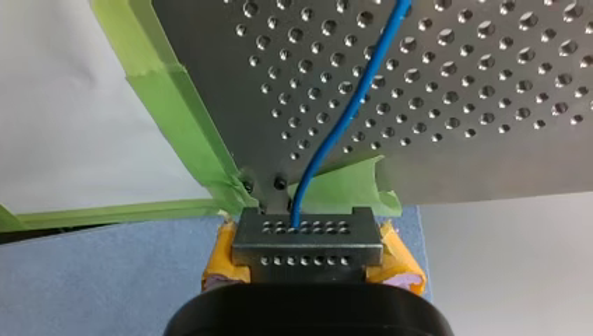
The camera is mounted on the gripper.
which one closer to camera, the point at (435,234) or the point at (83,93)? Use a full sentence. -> Of the point at (435,234) and the point at (83,93), the one in front from the camera's view is the point at (83,93).
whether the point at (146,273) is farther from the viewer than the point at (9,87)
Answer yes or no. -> Yes
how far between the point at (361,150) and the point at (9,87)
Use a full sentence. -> The actual distance between the point at (361,150) and the point at (9,87) is close to 26.4 centimetres.
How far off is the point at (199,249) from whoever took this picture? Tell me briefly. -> The depth of the point at (199,249) is 44.1 centimetres.
